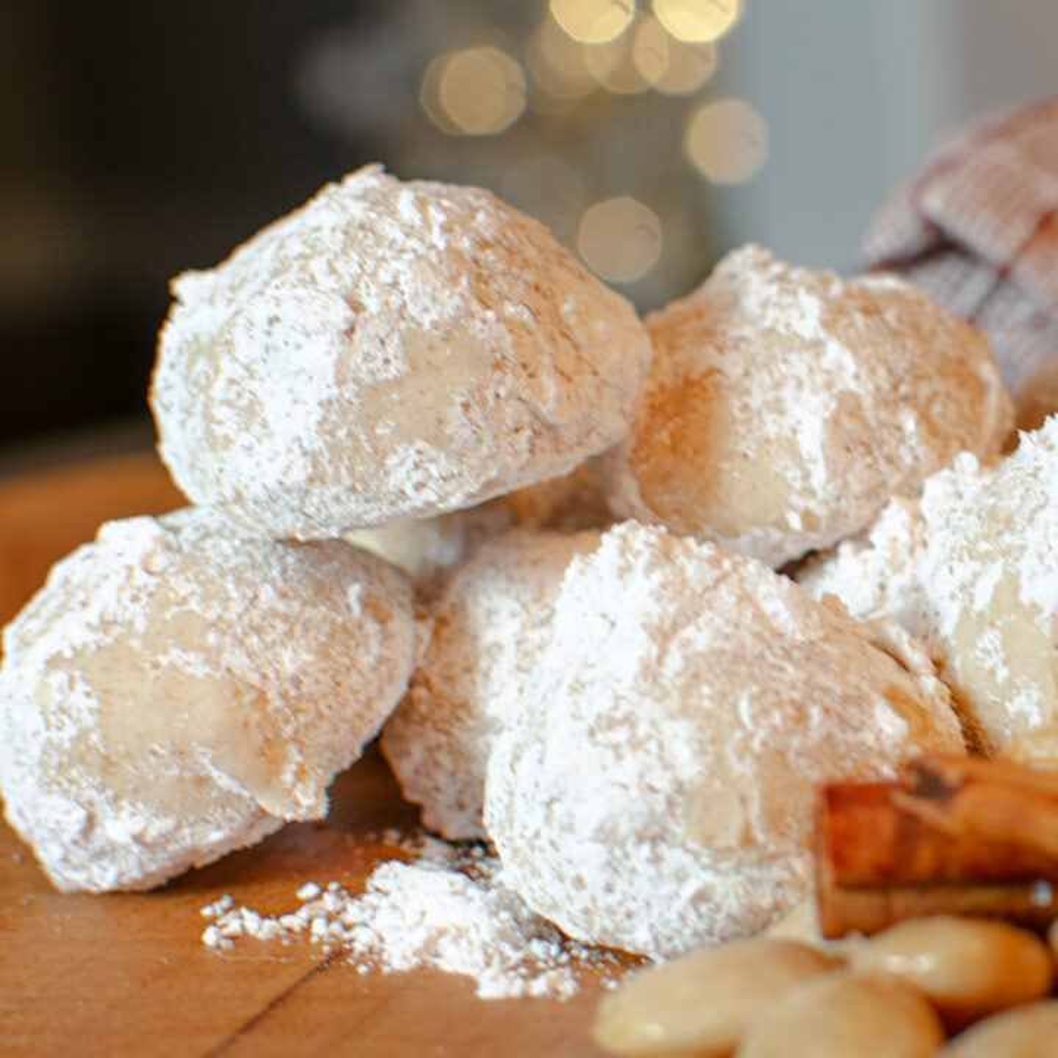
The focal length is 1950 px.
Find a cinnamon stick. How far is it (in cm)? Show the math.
Position in the image: (910, 844)
Endpoints: (816, 826), (1057, 876)
Size in the image = √((1057 − 816)² + (876 − 826)²) = 246 px
Real size ≈ 1.7 cm
Distance = focal length × real size / size in the image = 1950 × 1.7 / 246 = 13.5 cm
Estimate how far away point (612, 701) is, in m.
0.149
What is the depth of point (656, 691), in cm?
14.8
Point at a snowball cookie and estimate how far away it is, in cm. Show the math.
Position in the image: (390, 360)
Endpoints: (152, 400), (641, 325)
Size in the image = √((641 − 152)² + (400 − 325)²) = 495 px
Real size ≈ 4.2 cm
Distance = focal length × real size / size in the image = 1950 × 4.2 / 495 = 16.5 cm
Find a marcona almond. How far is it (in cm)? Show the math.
Position in the image: (701, 998)
Endpoints: (595, 1039), (822, 954)
Size in the image = √((822 − 595)² + (1039 − 954)²) = 242 px
Real size ≈ 1.6 cm
Distance = focal length × real size / size in the image = 1950 × 1.6 / 242 = 12.9 cm
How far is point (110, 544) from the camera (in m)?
0.177
